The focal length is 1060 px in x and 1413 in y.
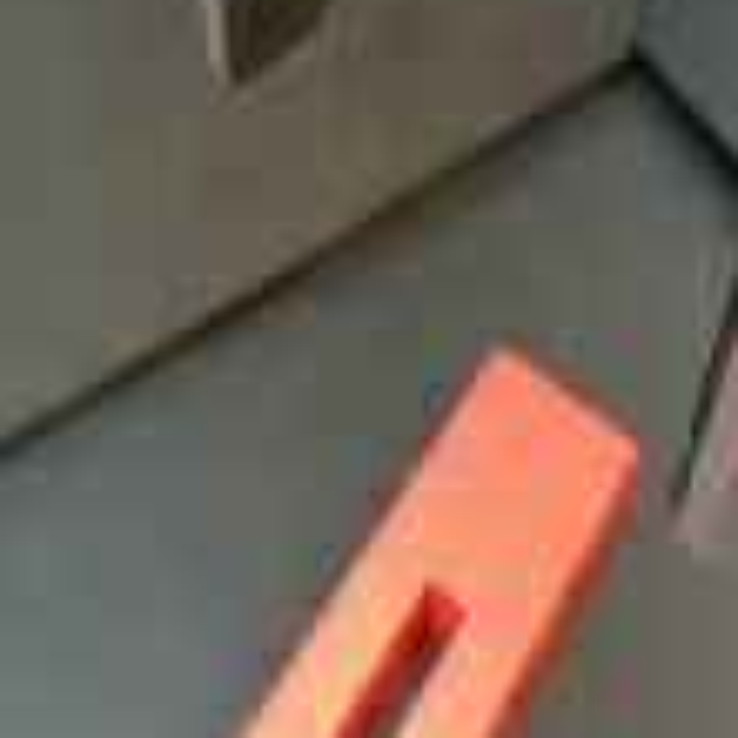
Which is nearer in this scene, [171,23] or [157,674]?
[157,674]

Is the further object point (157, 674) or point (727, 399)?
point (157, 674)

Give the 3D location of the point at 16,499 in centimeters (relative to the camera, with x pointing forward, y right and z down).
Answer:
(25.6, -8.5, 2.4)

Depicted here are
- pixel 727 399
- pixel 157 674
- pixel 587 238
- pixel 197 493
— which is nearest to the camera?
pixel 727 399

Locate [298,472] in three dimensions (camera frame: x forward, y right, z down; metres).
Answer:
(0.258, -0.017, 0.019)

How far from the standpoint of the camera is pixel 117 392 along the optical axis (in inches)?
10.63

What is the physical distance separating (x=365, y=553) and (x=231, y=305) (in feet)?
0.254

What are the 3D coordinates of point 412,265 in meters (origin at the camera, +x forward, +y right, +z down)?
(0.289, 0.012, -0.021)

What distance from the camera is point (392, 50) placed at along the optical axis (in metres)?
0.284

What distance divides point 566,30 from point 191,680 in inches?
6.85

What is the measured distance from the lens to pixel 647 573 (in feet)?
0.796

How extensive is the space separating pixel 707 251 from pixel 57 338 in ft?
0.569

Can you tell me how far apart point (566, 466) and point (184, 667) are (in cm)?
9.3

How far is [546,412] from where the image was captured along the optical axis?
0.807 feet

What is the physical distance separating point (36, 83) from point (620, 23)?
0.545 ft

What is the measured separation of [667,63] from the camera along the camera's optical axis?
1.014ft

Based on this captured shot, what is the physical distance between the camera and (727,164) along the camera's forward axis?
30.5 cm

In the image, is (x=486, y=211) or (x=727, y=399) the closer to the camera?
(x=727, y=399)

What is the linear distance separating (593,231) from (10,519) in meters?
0.164

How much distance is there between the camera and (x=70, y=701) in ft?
0.756

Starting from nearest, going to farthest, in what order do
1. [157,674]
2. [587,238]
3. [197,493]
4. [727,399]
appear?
[727,399] < [157,674] < [197,493] < [587,238]

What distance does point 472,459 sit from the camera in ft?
0.789

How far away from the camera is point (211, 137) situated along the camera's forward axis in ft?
0.878
